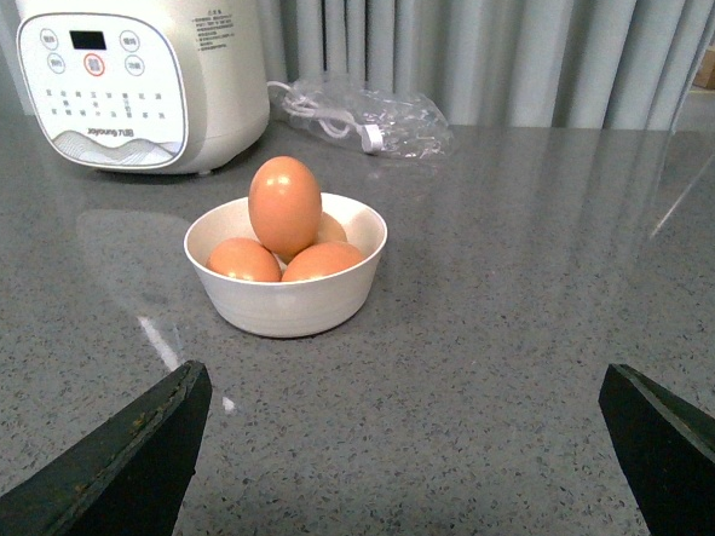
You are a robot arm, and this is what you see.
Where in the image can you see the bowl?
(288, 312)
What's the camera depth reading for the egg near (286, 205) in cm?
26.4
